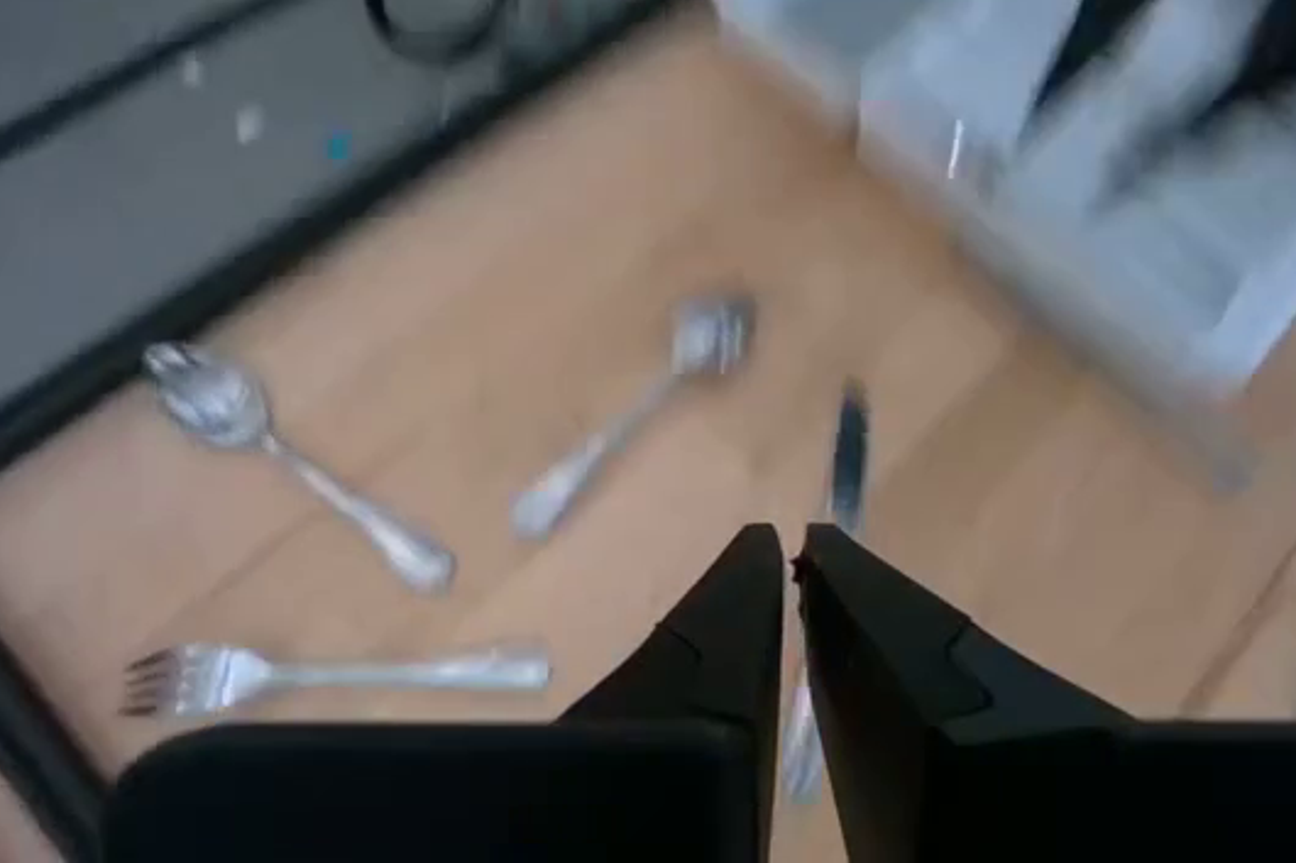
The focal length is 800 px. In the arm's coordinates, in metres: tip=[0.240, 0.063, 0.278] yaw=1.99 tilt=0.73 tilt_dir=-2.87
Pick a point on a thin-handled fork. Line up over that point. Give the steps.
Thin-handled fork: pixel (201, 678)
Where the gripper would land: (652, 688)
Error right in the image: about -0.200 m
Error up in the image: about 0.001 m
Image right, in the arm's axes = (cos(yaw), sin(yaw)) = (cos(1.99), sin(1.99)) = (-0.407, 0.913)
Image up, in the arm's axes = (-sin(yaw), cos(yaw)) = (-0.913, -0.407)
Move = error right * image right + error up * image up = -0.200 * (-0.407, 0.913) + 0.001 * (-0.913, -0.407) = (0.080, -0.183) m
New position = tip + move = (0.240, 0.063) + (0.080, -0.183) = (0.320, -0.120) m
Length of the move = sqrt(0.080^2 + (-0.183)^2) = 0.200 m
Lined up to begin with (within 0.02 m)? 0.200 >= 0.02, so no
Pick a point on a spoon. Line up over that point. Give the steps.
Spoon: pixel (211, 394)
Where the gripper would land: (652, 688)
Error right in the image: about -0.223 m
Error up in the image: about 0.134 m
Image right, in the arm's axes = (cos(yaw), sin(yaw)) = (cos(1.99), sin(1.99)) = (-0.407, 0.913)
Image up, in the arm's axes = (-sin(yaw), cos(yaw)) = (-0.913, -0.407)
Move = error right * image right + error up * image up = -0.223 * (-0.407, 0.913) + 0.134 * (-0.913, -0.407) = (-0.032, -0.258) m
New position = tip + move = (0.240, 0.063) + (-0.032, -0.258) = (0.208, -0.195) m
Length of the move = sqrt((-0.032)^2 + (-0.258)^2) = 0.260 m
Lined up to begin with (within 0.02 m)? 0.260 >= 0.02, so no
